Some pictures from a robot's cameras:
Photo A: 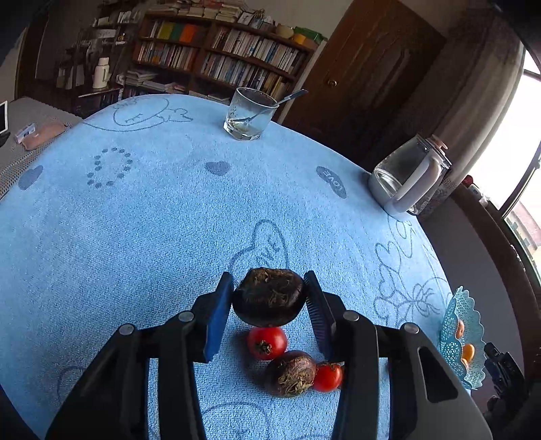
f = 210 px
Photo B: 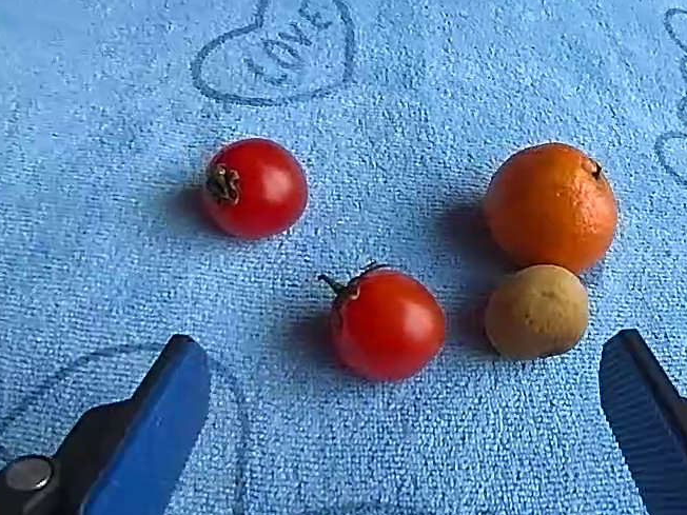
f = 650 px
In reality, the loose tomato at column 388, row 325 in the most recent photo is three centimetres wide.
